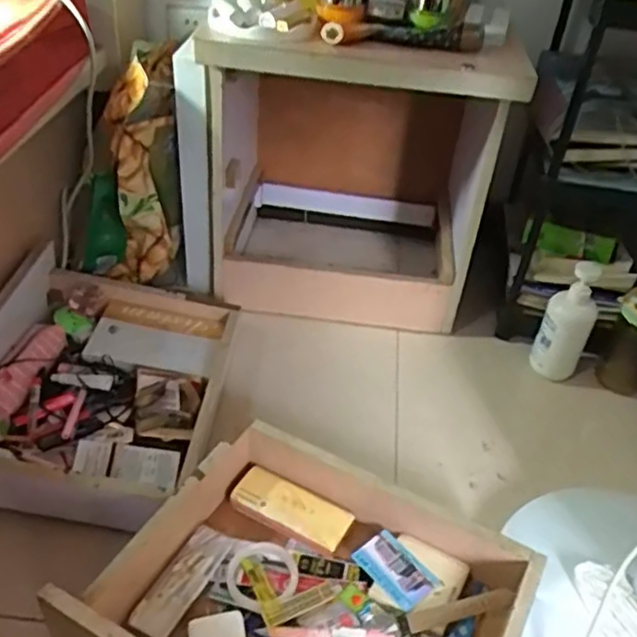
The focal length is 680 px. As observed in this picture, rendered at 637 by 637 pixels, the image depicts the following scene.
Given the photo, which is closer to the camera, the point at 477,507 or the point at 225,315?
the point at 477,507

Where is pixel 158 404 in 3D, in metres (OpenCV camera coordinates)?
(-0.209, 0.113, 0.884)

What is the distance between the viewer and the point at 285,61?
3.012ft

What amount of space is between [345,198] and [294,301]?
0.34m

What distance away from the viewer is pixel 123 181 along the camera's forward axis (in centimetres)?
104.2

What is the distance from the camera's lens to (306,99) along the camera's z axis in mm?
1154

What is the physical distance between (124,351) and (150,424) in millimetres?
179

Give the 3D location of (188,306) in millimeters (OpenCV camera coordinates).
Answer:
(-204, -20, 1067)

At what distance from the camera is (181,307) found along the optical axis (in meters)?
1.07

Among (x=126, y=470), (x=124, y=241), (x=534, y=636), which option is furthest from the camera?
(x=124, y=241)

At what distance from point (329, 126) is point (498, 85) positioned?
15.87 inches

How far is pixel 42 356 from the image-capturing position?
96.4 cm

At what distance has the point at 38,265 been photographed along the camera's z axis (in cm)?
102.9

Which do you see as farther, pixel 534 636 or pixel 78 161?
pixel 78 161

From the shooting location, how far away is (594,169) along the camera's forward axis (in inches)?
39.92

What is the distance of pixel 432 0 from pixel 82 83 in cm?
53.0

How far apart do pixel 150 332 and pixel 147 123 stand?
1.033ft

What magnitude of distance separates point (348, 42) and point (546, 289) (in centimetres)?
50.5

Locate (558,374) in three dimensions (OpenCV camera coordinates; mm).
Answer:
(388, 91, 1095)

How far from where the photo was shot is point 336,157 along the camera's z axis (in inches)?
51.27

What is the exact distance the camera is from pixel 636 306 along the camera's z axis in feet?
3.30

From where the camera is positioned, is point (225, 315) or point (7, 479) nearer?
point (7, 479)

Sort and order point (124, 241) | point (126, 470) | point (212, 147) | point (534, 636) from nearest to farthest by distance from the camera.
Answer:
point (534, 636), point (126, 470), point (212, 147), point (124, 241)
